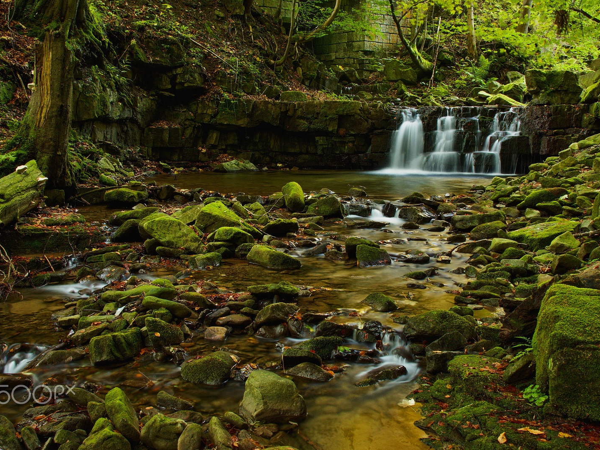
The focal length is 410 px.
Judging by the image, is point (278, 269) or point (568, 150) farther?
point (568, 150)

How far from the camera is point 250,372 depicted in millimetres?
3323

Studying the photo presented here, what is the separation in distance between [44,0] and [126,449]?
48.9ft

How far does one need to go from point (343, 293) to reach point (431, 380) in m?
1.96

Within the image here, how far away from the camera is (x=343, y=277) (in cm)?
572

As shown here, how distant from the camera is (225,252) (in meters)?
6.55

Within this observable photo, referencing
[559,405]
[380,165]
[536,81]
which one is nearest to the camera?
[559,405]

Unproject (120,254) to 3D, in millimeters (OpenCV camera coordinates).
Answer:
(-2742, 455, 6292)

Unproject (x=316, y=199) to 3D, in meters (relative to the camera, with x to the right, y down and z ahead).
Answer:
(0.43, -0.64, 10.45)

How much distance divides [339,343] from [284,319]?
635 millimetres

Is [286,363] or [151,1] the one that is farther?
[151,1]

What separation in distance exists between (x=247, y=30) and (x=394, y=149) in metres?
11.5

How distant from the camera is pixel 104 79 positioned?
14732mm

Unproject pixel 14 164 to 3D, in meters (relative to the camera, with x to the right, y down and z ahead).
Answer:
(-5.11, -1.09, 7.41)

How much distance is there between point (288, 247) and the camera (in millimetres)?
7084

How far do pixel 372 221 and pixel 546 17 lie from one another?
30.1ft

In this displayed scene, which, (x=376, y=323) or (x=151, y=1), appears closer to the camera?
(x=376, y=323)

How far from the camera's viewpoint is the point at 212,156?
20171 millimetres

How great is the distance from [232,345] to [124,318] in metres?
1.09

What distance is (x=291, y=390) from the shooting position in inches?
114

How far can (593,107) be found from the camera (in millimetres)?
13097

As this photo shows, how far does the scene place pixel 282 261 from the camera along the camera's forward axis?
6073mm

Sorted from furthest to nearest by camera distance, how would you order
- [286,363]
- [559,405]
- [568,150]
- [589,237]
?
[568,150] → [589,237] → [286,363] → [559,405]
